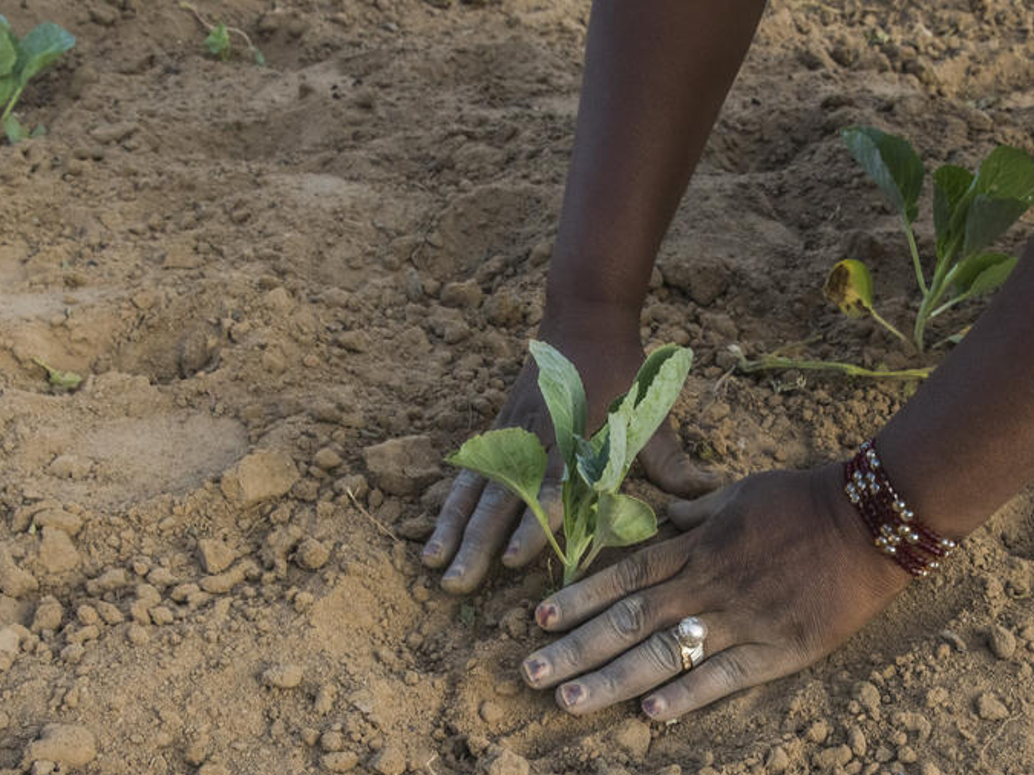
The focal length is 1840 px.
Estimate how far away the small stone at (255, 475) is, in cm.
86.7
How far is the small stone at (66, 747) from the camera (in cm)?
74.8
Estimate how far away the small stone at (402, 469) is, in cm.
88.4
